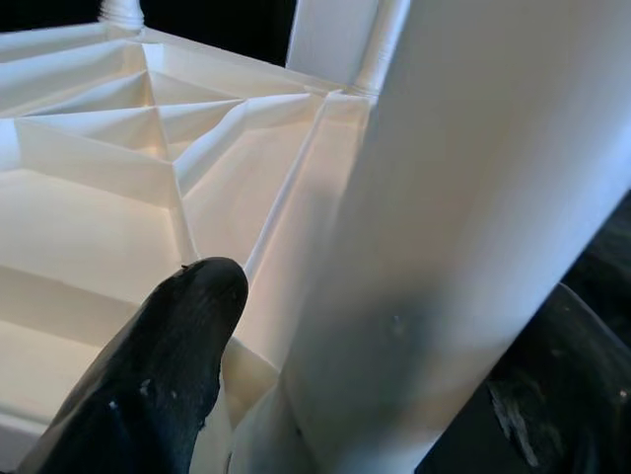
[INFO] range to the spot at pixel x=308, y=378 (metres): 0.078
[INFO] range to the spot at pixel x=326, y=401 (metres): 0.075
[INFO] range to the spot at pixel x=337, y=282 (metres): 0.071
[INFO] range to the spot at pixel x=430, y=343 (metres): 0.063
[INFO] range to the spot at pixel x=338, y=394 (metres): 0.073
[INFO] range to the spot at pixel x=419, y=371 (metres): 0.065
